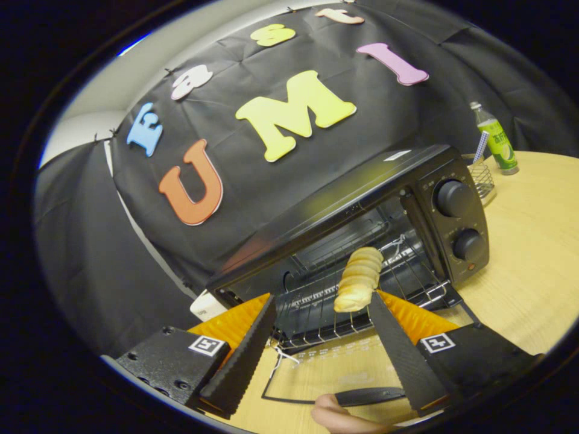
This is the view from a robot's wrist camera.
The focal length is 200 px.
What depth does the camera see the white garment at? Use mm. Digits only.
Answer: not in the image
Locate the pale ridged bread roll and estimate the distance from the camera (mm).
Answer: (359, 279), 189 mm
